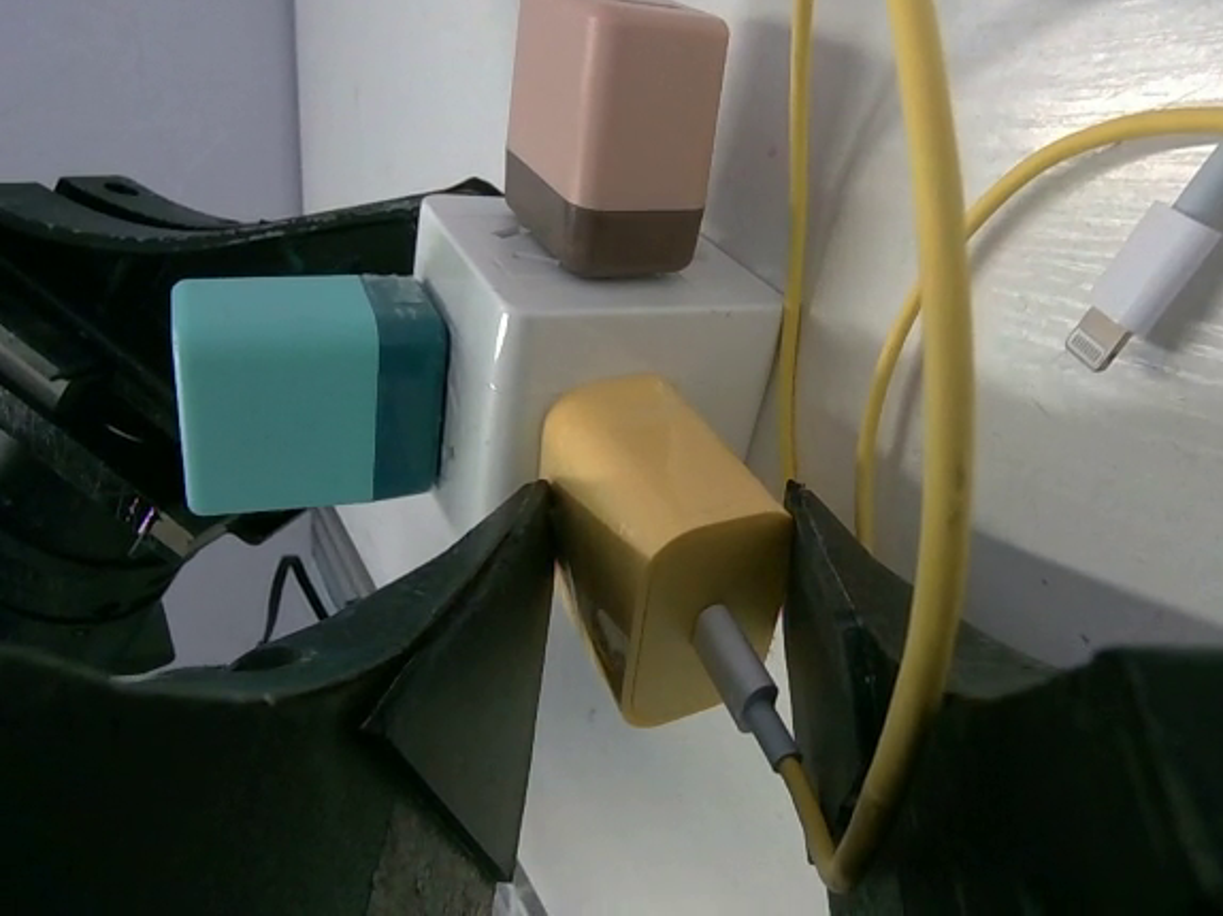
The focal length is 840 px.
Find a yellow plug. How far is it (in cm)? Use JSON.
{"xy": [663, 599], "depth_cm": 11.9}
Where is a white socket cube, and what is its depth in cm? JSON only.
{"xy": [621, 331], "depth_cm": 14.6}
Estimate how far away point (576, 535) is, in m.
0.136
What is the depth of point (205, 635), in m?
0.733
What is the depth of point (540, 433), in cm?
14.7
